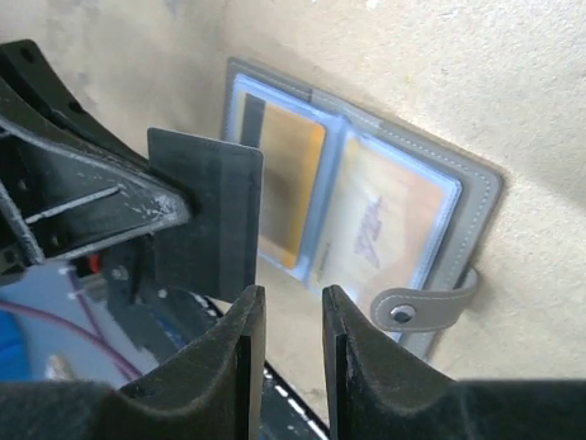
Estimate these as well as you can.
Where does the grey card holder at (411,311) sit, left or right, with respect to the gripper?

Right

tcp to the grey card holder at (411,311) along the approach axis, how far

0.7 inches

